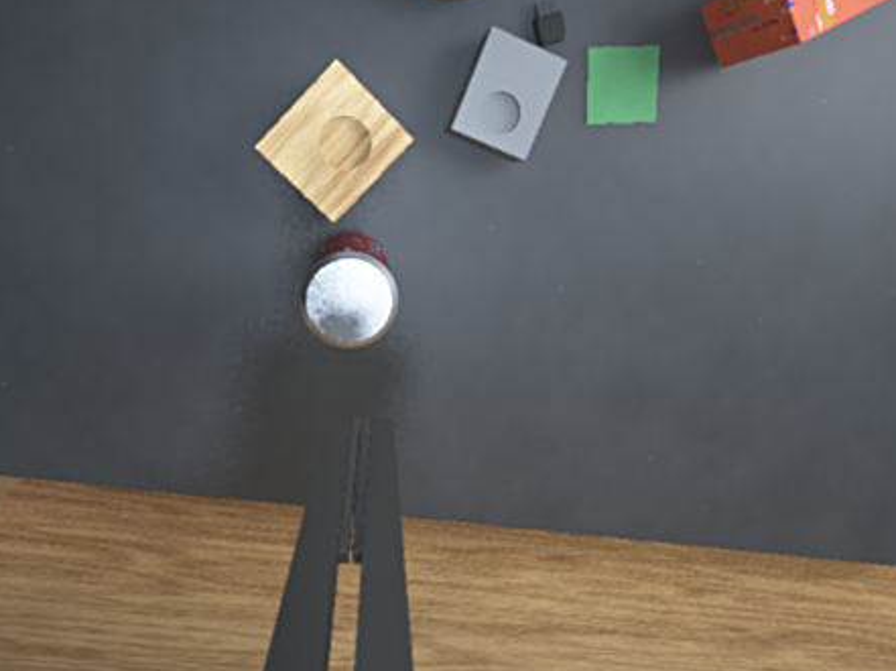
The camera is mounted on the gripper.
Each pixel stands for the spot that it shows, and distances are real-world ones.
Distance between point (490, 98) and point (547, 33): 6.6 cm
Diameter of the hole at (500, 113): 2.8 cm
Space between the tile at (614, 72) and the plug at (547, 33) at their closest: 2.0 cm
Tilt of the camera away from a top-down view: 18 deg
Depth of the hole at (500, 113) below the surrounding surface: 0.6 cm
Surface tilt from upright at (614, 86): 90 deg
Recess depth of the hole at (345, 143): 0.6 cm
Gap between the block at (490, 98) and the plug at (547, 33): 1.0 cm
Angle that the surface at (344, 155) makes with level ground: 1 deg
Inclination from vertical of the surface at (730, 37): 0 deg
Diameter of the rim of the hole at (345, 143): 3.5 cm
